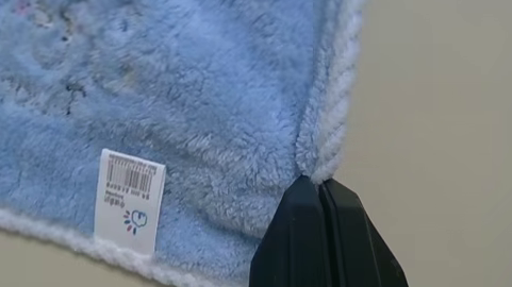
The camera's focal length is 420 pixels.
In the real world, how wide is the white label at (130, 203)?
21 millimetres.
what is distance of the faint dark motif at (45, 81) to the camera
132 millimetres.
